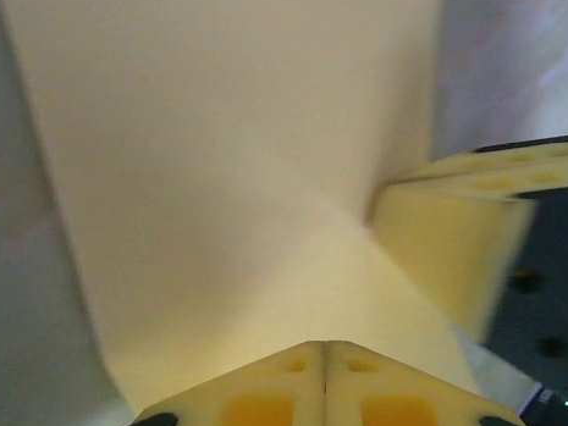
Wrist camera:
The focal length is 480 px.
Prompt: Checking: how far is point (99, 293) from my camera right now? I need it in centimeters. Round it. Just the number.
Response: 8

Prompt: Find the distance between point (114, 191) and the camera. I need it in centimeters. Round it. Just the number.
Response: 8

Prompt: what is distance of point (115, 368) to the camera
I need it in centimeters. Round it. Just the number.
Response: 9

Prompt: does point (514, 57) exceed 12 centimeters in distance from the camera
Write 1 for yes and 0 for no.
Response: 1

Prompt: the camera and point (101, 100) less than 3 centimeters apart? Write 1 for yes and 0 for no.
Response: 0

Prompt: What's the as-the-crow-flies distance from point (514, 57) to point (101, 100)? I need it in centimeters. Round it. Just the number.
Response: 14

